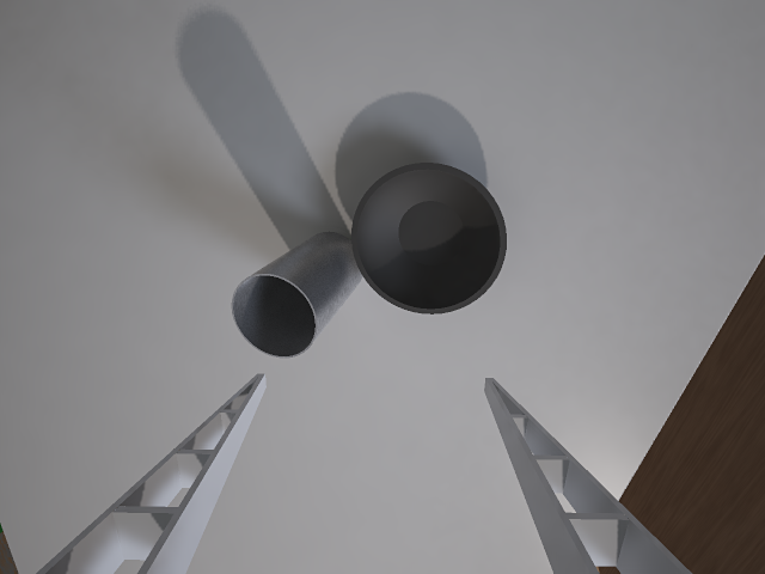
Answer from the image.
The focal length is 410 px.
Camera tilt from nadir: 27 degrees
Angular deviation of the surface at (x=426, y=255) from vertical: 90 degrees
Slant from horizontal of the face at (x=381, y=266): 45 degrees
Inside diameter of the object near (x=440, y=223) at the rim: 90 mm
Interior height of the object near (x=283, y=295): 88 mm
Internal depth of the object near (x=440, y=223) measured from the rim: 23 mm
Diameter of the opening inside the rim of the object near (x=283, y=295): 50 mm
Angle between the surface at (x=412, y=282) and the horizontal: 39 degrees
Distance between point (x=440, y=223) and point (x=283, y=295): 117 mm
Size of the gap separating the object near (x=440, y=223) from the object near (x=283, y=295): 5 mm
